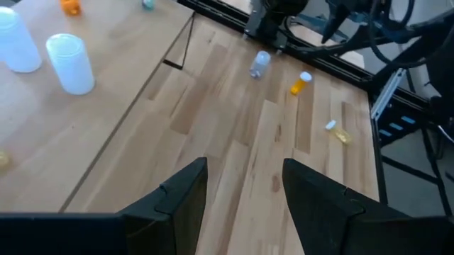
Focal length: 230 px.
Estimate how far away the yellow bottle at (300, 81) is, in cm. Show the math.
Real size: about 6.5 cm
Edge pixels: (290, 92), (309, 74)
Apparent size = sqrt((309 - 290)^2 + (92 - 74)^2) = 26 px
Distance from the camera = focal length * real size / apparent size = 230 * 6.5 / 26 = 57.5 cm
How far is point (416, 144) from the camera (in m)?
2.215
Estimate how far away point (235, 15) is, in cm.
66.9
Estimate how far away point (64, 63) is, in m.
0.223
